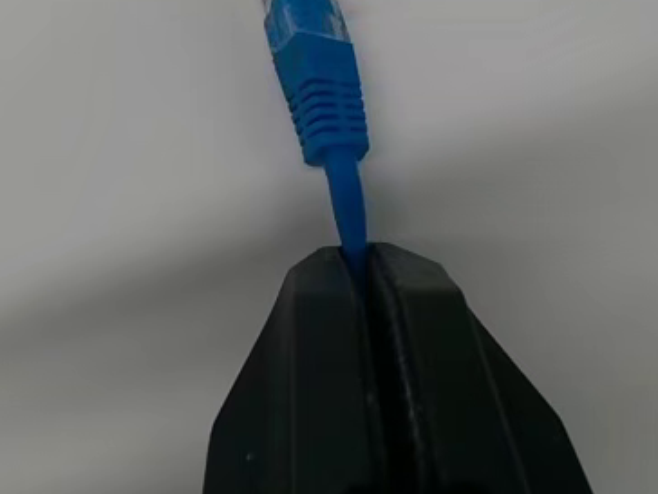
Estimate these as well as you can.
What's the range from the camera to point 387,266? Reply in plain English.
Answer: Estimated at 0.084 meters.
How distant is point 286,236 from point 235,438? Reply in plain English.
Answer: approx 0.047 meters
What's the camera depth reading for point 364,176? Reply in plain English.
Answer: Around 0.112 meters.
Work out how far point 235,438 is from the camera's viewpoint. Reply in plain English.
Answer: Point 235,438 sits about 0.065 meters away.
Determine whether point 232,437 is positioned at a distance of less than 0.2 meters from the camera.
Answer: Yes
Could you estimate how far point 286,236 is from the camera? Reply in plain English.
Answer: 0.108 meters.
